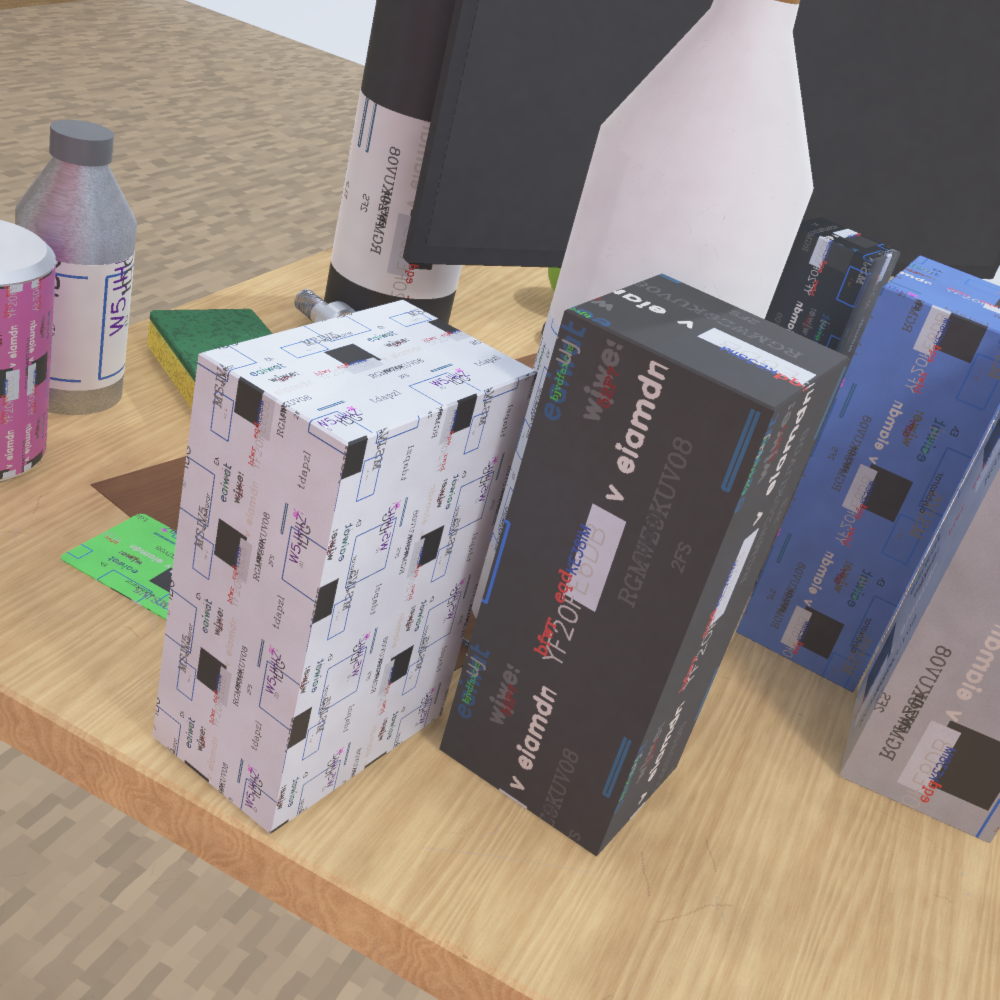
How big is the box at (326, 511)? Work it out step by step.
Real size ≈ 19.2 cm
Endpoints: (242, 810), (384, 305)
Size in the image = √((384 - 242)² + (810 - 305)²) = 525 px
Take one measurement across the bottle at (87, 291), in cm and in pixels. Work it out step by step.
Real size ≈ 15.1 cm
Endpoints: (58, 121), (108, 408)
Size in the image = √((108 - 58)² + (408 - 121)²) = 291 px
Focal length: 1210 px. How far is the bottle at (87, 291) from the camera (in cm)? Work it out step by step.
Distance = focal length · real size / size in the image = 1210 · 15.1 / 291 = 62.8 cm
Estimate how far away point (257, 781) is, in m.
0.432
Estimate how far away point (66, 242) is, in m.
0.597
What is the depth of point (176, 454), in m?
0.640
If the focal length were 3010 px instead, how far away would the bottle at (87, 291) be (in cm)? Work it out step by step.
Distance = focal length · real size / size in the image = 3010 · 15.1 / 291 = 156.2 cm
